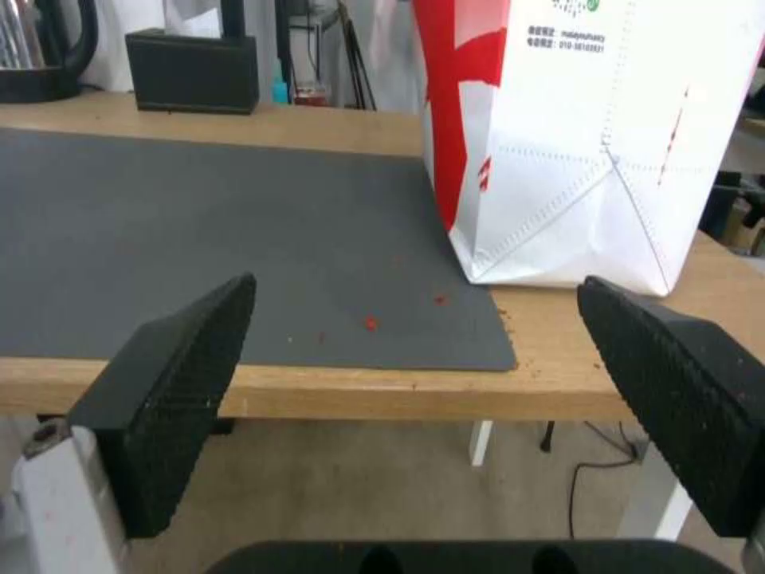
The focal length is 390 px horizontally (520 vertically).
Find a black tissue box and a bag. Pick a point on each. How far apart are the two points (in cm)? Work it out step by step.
Black tissue box: pixel (190, 72), depth ≈ 68.9 cm
Bag: pixel (582, 143), depth ≈ 29.8 cm
Offset across the image ≈ 54.3 cm
Depth offset = 68.9 − 29.8 = 39.1 cm
Straight-line distance = √(offset across the image² + depth offset²) = √(54.3² + 39.1²) = 66.9 cm
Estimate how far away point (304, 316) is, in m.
0.300
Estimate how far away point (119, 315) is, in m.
0.287
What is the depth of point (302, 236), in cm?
39.8
